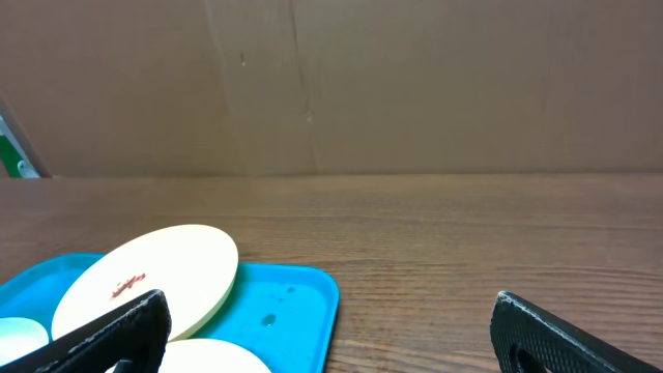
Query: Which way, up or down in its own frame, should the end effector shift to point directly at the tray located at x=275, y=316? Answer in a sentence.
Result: To aim directly at the tray located at x=275, y=316, the end effector must shift, in its own frame, down.
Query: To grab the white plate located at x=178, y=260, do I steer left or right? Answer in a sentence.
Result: Relative to my fingers, the white plate located at x=178, y=260 is on my left.
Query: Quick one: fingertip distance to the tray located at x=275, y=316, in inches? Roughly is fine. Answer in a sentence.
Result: The tray located at x=275, y=316 sits 10 inches from the gripper's fingertips.
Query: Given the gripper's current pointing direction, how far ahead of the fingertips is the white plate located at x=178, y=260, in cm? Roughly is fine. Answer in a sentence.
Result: Counting only the direction the gripper points, the white plate located at x=178, y=260 is ahead of the jaw tips by 26 centimeters.
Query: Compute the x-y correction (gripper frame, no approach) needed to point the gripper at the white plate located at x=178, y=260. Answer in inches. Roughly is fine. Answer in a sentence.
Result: To center the white plate located at x=178, y=260 on the tool axis, the gripper moves 7 inches to the left and 7 inches down.
